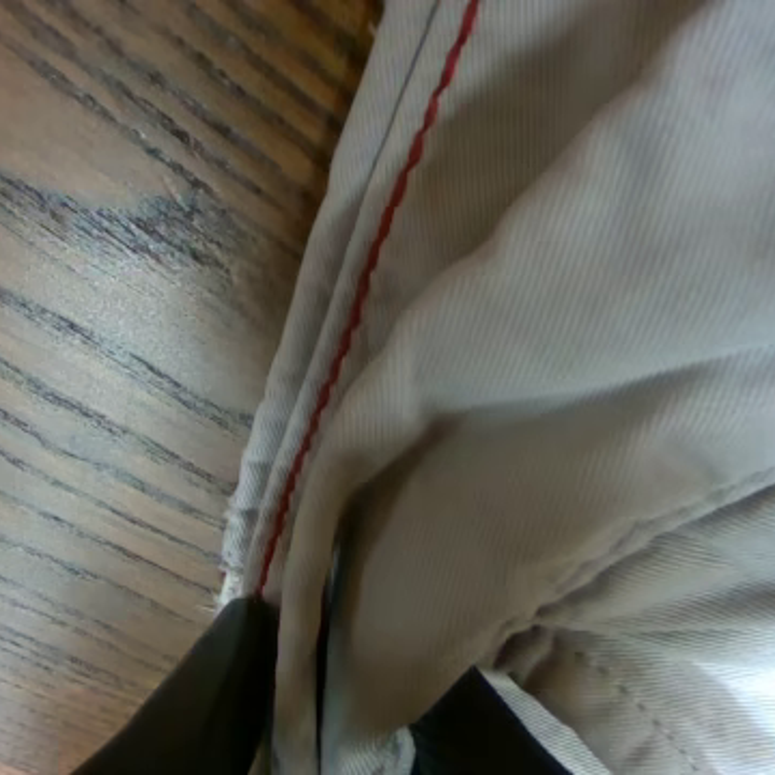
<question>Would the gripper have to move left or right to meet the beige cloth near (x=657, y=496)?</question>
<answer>To grasp the beige cloth near (x=657, y=496), the jaws have to slide right.</answer>
